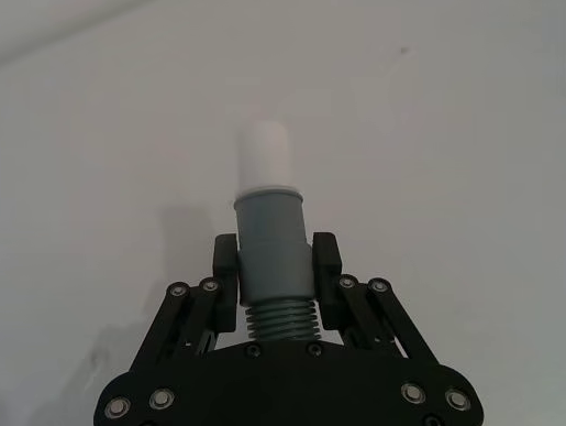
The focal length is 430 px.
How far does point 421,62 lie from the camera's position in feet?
0.891

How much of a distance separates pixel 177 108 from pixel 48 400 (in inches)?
6.23

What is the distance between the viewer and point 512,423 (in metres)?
0.175

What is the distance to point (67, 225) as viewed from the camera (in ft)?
0.687

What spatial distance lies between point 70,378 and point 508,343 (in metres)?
0.184

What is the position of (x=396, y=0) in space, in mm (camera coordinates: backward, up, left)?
(-301, 148, -79)

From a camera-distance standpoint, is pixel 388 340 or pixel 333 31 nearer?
pixel 388 340

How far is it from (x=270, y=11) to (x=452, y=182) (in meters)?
0.157

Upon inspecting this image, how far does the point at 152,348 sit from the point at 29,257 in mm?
116

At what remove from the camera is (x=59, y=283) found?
0.637 ft

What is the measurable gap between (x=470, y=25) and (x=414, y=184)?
0.491 ft

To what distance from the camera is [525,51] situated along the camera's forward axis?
292 mm

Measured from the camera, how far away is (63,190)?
21.9cm

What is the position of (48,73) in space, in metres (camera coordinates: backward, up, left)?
(-0.260, 0.088, 0.147)

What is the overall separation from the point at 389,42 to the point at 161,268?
0.198 meters

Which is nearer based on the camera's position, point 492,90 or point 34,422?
point 34,422

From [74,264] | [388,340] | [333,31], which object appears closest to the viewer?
[388,340]

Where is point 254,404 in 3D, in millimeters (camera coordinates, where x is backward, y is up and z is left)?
(-98, -43, 6)

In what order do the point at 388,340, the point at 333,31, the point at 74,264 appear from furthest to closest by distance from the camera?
1. the point at 333,31
2. the point at 74,264
3. the point at 388,340

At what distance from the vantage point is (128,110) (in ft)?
0.799

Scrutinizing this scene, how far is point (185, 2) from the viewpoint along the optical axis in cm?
28.4

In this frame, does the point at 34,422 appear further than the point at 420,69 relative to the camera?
No

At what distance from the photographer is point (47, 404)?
16.7 cm
